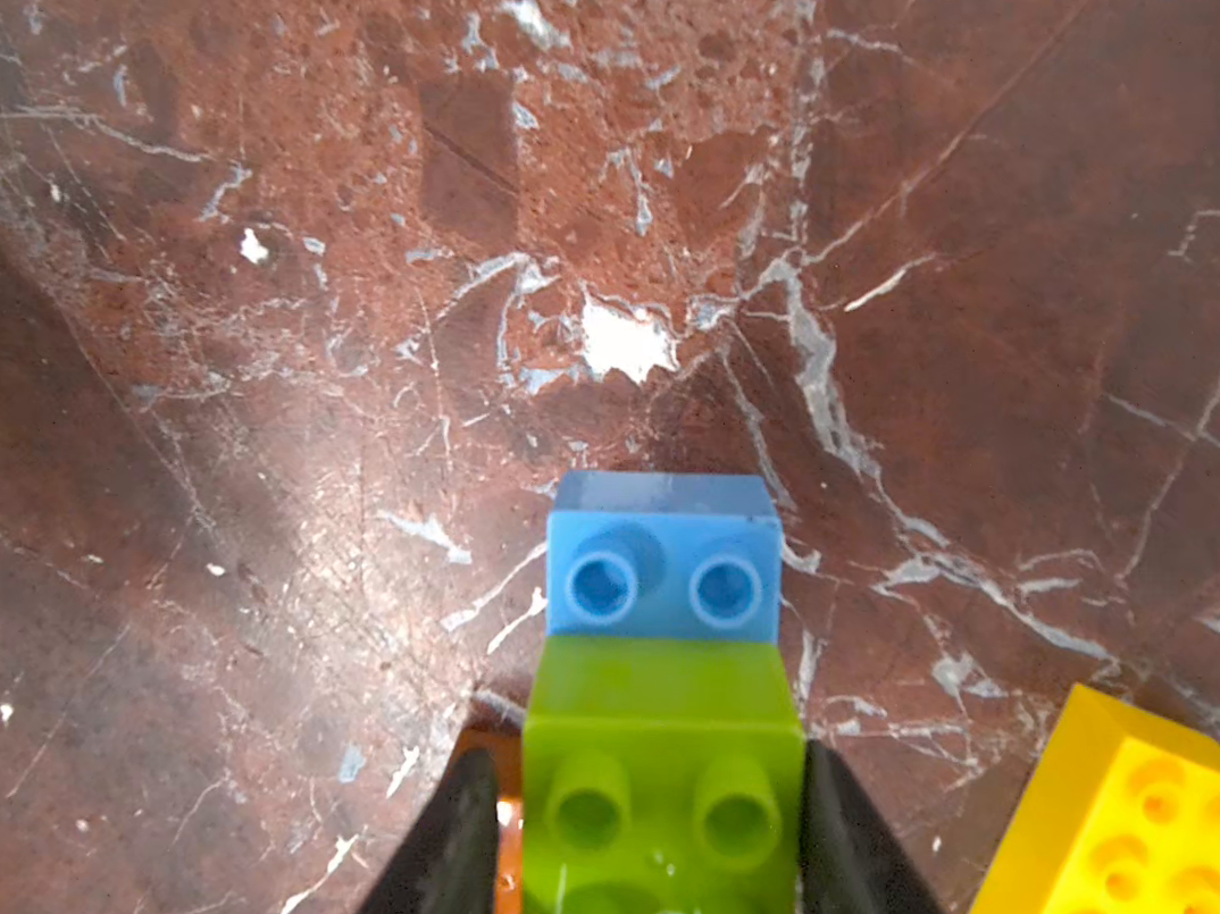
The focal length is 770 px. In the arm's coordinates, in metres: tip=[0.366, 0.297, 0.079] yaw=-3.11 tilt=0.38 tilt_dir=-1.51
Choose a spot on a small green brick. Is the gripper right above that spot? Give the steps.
Small green brick: at (663, 738)
Spot straight below the gripper: (649, 780)
Error right in the image ≈ 0.001 m
Error up in the image ≈ 0.011 m
Image right, in the arm's axes = (cos(yaw), sin(yaw)) = (cos(-3.11), sin(-3.11)) = (-1.000, -0.032)
Image up, in the arm's axes = (-sin(yaw), cos(yaw)) = (0.032, -1.000)
Move = error right × image right + error up × image up = 0.001 × (-1.000, -0.032) + 0.011 × (0.032, -1.000) = (-0.001, -0.011) m
New position = tip + move = (0.366, 0.297) + (-0.001, -0.011) = (0.365, 0.286) m
Length of the move = √((-0.001)² + (-0.011)²) = 0.011 m
Lined up (within 0.02 m)? 0.011 < 0.02, so yes
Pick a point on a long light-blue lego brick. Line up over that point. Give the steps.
Long light-blue lego brick: at (663, 548)
Spot straight below the gripper: (649, 780)
Error right in the image ≈ 0.002 m
Error up in the image ≈ 0.025 m
Image right, in the arm's axes = (cos(yaw), sin(yaw)) = (cos(-3.11), sin(-3.11)) = (-1.000, -0.032)
Image up, in the arm's axes = (-sin(yaw), cos(yaw)) = (0.032, -1.000)
Move = error right × image right + error up × image up = 0.002 × (-1.000, -0.032) + 0.025 × (0.032, -1.000) = (-0.001, -0.025) m
New position = tip + move = (0.366, 0.297) + (-0.001, -0.025) = (0.365, 0.272) m
Length of the move = √((-0.001)² + (-0.025)²) = 0.025 m
Lined up before the move (within 0.02 m)? 0.025 ≥ 0.02, so no
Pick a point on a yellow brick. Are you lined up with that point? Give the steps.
Yellow brick: at (1134, 837)
Spot straight below the gripper: (649, 780)
Error right in the image ≈ 0.094 m
Error up in the image ≈ -0.042 m
Image right, in the arm's axes = (cos(yaw), sin(yaw)) = (cos(-3.11), sin(-3.11)) = (-1.000, -0.032)
Image up, in the arm's axes = (-sin(yaw), cos(yaw)) = (0.032, -1.000)
Move = error right × image right + error up × image up = 0.094 × (-1.000, -0.032) + (-0.042) × (0.032, -1.000) = (-0.095, 0.039) m
New position = tip + move = (0.366, 0.297) + (-0.095, 0.039) = (0.271, 0.336) m
Length of the move = √((-0.095)² + 0.039²) = 0.103 m
Lined up (within 0.02 m)? 0.103 ≥ 0.02, so no
